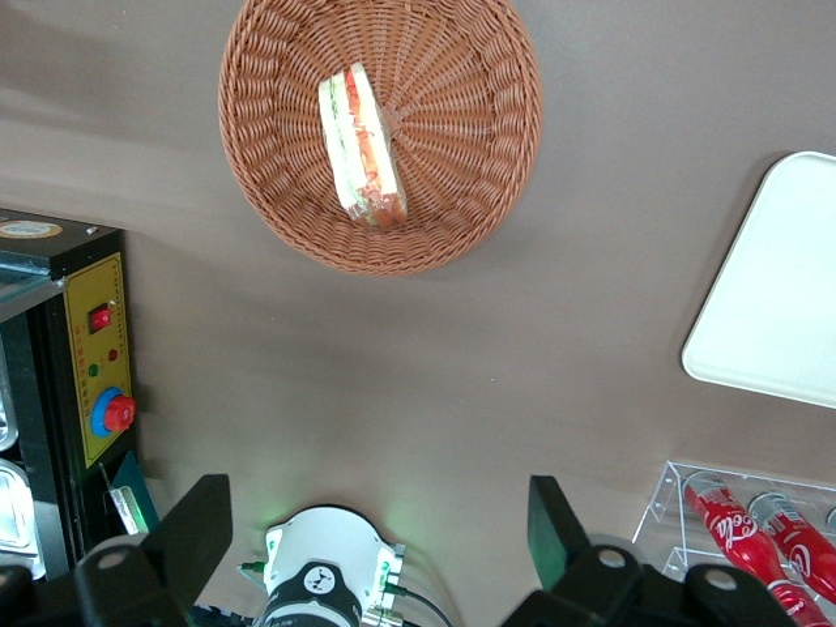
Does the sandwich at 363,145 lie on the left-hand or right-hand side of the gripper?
left
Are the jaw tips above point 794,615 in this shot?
yes
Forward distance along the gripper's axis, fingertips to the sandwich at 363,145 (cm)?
around 28.9cm
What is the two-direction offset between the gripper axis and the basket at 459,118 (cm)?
5.1cm to the right, 19.2cm up
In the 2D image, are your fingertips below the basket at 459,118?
yes
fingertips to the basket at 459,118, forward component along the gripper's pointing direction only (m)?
around 0.369m
